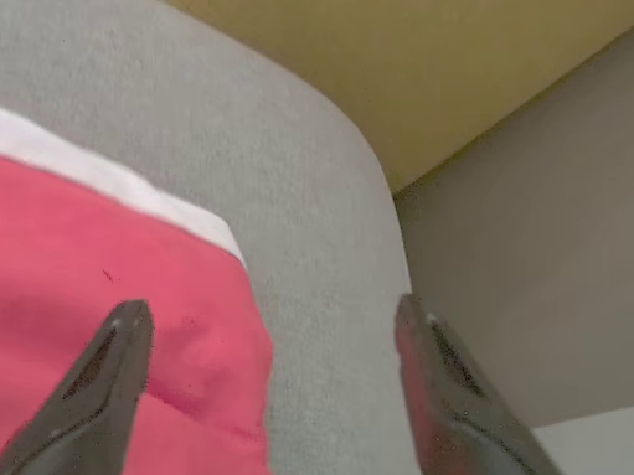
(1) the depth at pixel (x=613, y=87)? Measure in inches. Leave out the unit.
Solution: 18.7
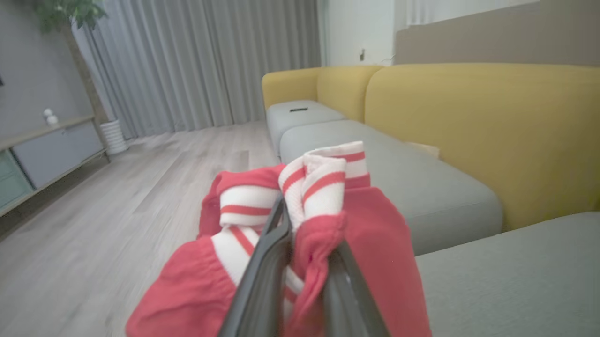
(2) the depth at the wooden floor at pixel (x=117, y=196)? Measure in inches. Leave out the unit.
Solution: 66.1
